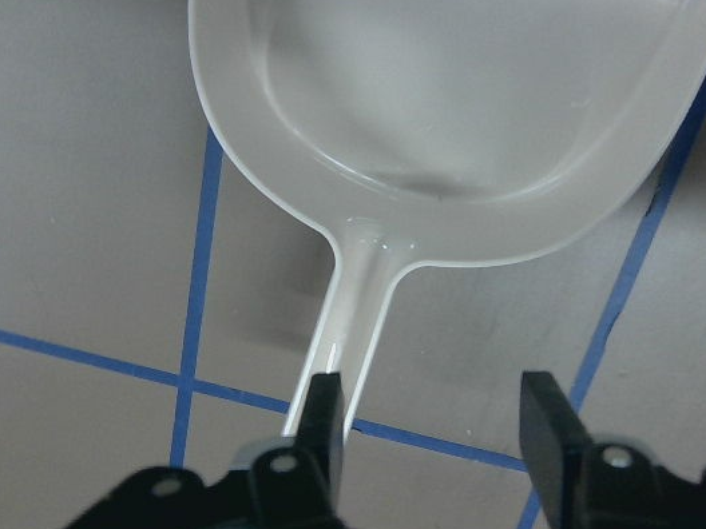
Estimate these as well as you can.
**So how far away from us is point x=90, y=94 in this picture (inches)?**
13.3

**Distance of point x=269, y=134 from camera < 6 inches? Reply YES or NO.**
NO.

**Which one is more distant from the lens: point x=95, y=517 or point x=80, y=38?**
point x=80, y=38

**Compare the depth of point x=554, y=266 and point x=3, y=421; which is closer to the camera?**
point x=554, y=266

